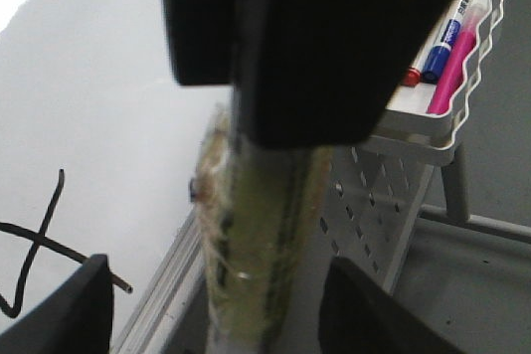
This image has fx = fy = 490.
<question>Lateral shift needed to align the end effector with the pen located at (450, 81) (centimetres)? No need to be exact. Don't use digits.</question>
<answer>Right: twenty centimetres.</answer>
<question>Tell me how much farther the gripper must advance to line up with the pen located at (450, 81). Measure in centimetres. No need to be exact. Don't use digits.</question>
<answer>Thirty-one centimetres.</answer>
